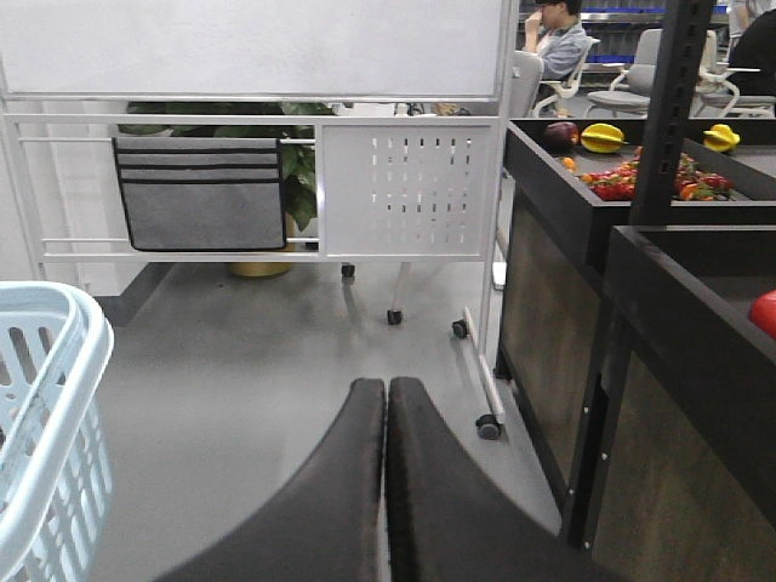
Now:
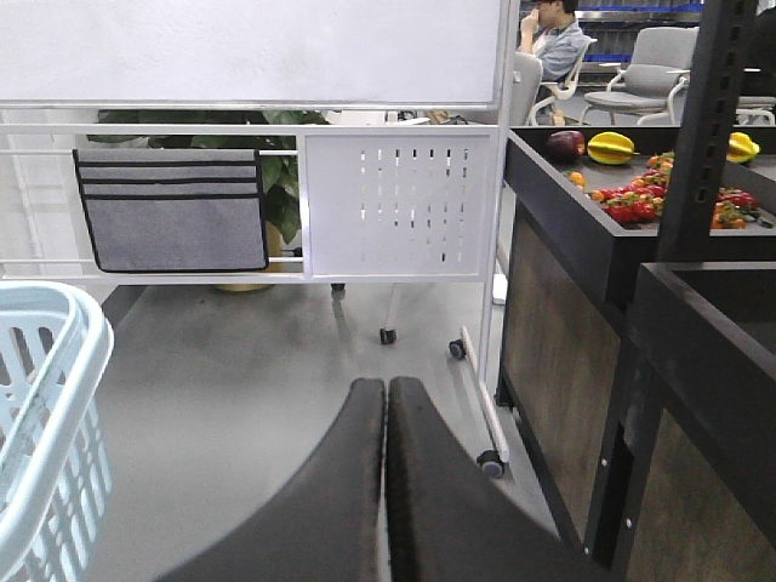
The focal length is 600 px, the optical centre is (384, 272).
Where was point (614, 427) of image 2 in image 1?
[594, 377]
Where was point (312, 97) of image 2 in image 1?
[329, 90]
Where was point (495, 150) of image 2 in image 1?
[495, 140]
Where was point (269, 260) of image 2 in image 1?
[287, 240]
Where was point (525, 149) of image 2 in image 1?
[523, 138]
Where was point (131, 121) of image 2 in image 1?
[161, 112]
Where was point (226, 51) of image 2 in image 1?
[251, 48]
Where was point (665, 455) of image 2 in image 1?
[633, 391]
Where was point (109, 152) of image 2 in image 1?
[145, 140]
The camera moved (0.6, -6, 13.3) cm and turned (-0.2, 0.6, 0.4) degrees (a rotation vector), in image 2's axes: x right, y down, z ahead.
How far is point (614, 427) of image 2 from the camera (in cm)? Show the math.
Match in image 1: (594, 377)
Lens distortion: small
Without the rotation = (594, 377) rotated by (0.2, -0.6, -0.4) degrees = (588, 373)
Shift in y = 373 - 427 = -54 px
Pixels from centre = 373 - 272 = 101 px
Depth = (focal length * move down - pixels from centre * move ahead) / shift = (600 * (-6) - 101 * 13.3) / (-54) = (-3600 - 1343.3) / (-54) = -4943.3 / (-54) = 91.5 cm
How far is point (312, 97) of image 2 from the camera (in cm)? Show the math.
Match in image 1: (329, 90)
Lens distortion: small
Without the rotation = (329, 90) rotated by (0.2, -0.6, -0.4) degrees = (321, 88)
Shift in x = 321 - 312 = 9 px, too small to triangulate
Depth: about 133.1 cm
